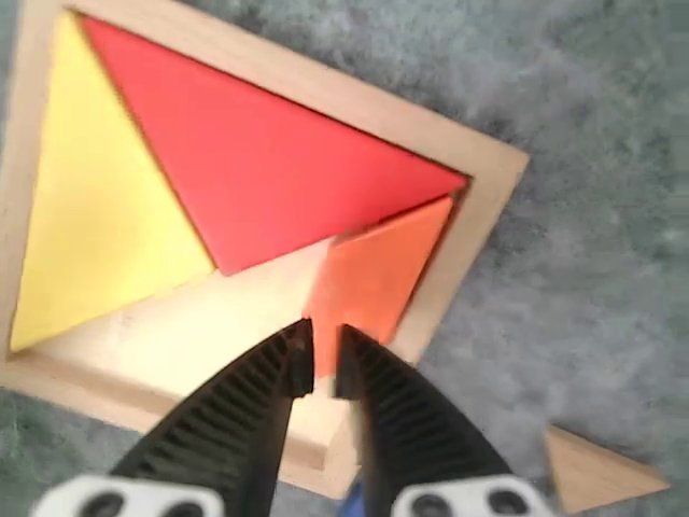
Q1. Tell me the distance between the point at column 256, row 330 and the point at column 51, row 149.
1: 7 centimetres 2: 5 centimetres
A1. 1

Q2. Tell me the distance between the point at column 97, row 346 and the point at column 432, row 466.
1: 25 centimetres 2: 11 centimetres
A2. 2

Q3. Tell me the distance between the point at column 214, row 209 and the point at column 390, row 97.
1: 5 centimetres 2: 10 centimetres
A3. 1

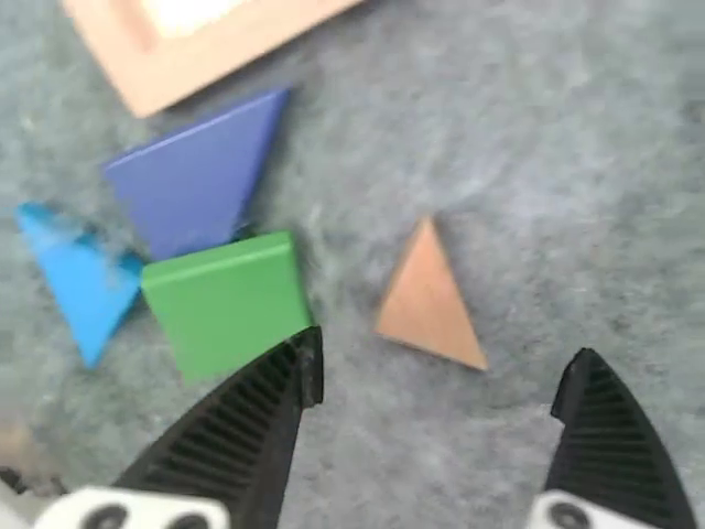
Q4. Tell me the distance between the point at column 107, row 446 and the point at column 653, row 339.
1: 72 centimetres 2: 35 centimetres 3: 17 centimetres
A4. 3

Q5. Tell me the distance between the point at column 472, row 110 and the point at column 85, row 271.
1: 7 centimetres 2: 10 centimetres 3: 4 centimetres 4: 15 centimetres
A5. 2

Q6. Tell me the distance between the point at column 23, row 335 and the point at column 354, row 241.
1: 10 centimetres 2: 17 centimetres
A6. 1

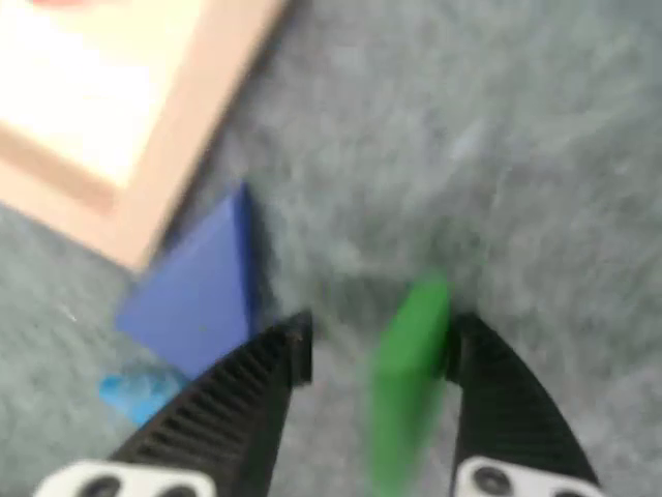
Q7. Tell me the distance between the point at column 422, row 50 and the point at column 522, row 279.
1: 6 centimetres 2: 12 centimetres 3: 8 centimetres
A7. 1

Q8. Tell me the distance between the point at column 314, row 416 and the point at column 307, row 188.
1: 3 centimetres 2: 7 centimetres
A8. 2

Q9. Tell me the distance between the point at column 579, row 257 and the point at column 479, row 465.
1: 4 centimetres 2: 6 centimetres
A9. 2

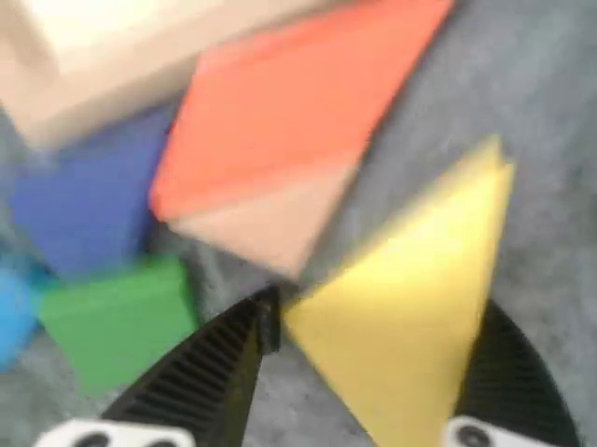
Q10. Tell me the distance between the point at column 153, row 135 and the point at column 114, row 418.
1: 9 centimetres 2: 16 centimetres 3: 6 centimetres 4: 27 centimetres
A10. 3

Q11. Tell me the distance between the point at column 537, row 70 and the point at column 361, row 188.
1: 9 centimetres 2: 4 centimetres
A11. 2

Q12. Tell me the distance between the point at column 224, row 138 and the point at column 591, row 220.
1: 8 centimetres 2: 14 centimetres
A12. 1

